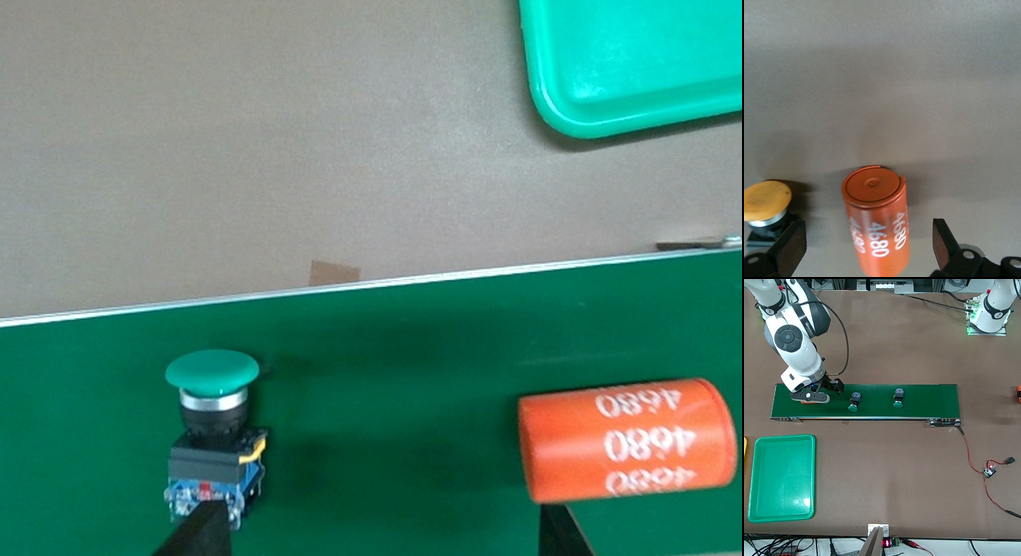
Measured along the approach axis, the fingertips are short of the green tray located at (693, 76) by 142 millimetres.
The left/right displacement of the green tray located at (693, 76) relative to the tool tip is 159 millimetres right.
